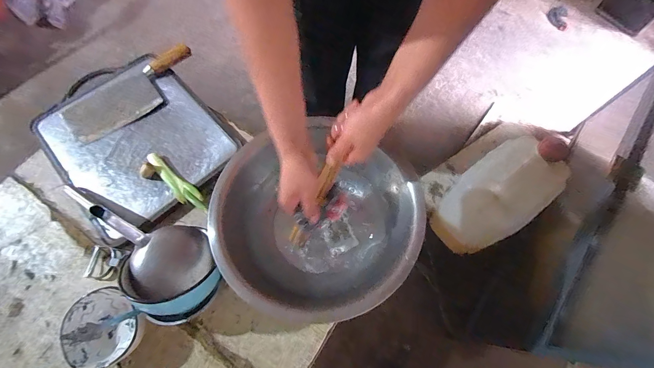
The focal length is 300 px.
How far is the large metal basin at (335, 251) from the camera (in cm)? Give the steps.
Opposite edges: (206, 226), (425, 226)
Physical size ≈ 35.7 cm
Size in the image = 425 - 206 = 219 px
Distance = focal length · physical size / size in the image = 300 · 35.7 / 219 = 48.9 cm
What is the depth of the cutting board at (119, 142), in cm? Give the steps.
Opposite edges: (66, 184), (190, 88)
Physical size ≈ 32.6 cm
Size in the image = √((190 - 66)² + (184 - 88)²) = 157 px
Distance = focal length · physical size / size in the image = 300 · 32.6 / 157 = 62.3 cm
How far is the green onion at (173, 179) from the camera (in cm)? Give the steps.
Opposite edges: (146, 157), (207, 210)
Physical size ≈ 15.4 cm
Size in the image = √((207 - 146)² + (210 - 157)²) = 81 px
Distance = focal length · physical size / size in the image = 300 · 15.4 / 81 = 57.0 cm
